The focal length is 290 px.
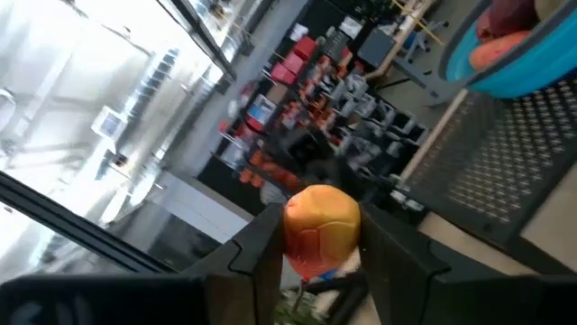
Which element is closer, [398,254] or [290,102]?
[398,254]

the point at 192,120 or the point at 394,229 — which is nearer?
the point at 394,229

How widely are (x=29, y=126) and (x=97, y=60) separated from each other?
0.89 meters

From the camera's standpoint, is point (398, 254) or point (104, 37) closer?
point (398, 254)

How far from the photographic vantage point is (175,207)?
4.50 metres

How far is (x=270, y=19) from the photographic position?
4331mm

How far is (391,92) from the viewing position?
12.083 feet

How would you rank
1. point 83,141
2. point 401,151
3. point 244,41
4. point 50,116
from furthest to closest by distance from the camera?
point 244,41 > point 83,141 > point 50,116 > point 401,151

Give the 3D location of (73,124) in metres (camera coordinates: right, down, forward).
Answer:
(-2.285, -0.428, 3.055)

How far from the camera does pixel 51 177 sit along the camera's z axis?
3149 millimetres

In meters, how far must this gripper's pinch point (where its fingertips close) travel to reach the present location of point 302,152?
0.31

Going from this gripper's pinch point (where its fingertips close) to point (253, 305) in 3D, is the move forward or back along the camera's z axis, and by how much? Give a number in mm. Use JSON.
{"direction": "back", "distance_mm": 50}

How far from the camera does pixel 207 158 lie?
438.3cm

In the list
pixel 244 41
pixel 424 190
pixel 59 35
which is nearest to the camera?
pixel 424 190

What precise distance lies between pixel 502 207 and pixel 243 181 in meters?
2.49

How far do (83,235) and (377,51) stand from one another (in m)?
2.04

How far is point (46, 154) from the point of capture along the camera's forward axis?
293.9 cm

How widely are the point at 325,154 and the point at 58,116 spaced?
11.050 feet

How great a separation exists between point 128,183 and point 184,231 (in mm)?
1081

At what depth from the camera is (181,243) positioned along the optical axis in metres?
4.51

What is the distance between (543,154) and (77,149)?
4.04 meters

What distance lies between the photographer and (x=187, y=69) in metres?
3.92

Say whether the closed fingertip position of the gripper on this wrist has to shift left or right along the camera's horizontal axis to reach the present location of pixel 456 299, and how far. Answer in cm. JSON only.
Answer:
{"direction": "right", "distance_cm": 1.9}

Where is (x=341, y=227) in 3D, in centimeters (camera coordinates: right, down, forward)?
(1.7, 2.0, 9.3)

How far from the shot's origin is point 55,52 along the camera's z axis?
2.50 meters

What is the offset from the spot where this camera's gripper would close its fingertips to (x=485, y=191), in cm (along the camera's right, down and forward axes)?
(20.2, 1.1, 20.4)

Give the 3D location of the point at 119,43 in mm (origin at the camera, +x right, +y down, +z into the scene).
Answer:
(-1805, -1282, 3068)
